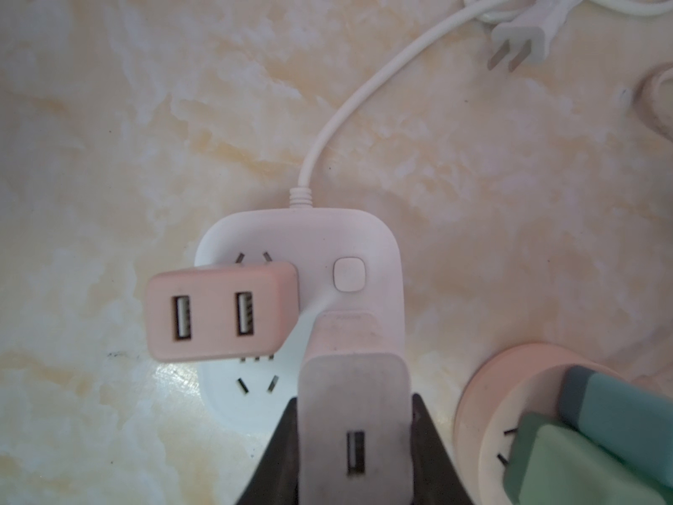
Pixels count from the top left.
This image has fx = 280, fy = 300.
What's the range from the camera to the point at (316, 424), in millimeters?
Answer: 76 millimeters.
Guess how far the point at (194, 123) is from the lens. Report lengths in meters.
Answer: 0.149 meters, roughly.
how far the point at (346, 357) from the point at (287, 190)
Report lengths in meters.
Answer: Roughly 0.097 meters.
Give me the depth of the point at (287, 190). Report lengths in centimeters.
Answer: The point at (287, 190) sits about 15.0 centimeters away.
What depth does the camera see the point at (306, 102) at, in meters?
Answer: About 0.149 meters.
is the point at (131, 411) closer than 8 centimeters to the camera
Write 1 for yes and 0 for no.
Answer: 0
